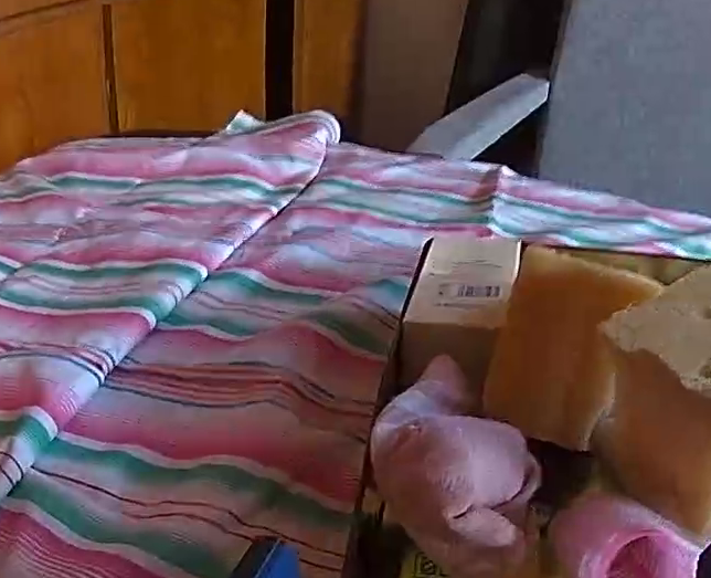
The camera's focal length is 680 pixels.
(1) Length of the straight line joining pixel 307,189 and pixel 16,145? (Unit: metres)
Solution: around 0.432 m
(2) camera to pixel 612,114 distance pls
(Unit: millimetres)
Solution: around 1021 mm
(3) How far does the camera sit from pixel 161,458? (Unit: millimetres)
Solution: around 307 mm
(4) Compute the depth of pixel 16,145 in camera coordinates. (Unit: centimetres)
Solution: around 76.4 cm
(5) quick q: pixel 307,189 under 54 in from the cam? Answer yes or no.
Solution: yes
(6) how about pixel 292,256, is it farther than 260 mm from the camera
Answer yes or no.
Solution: yes
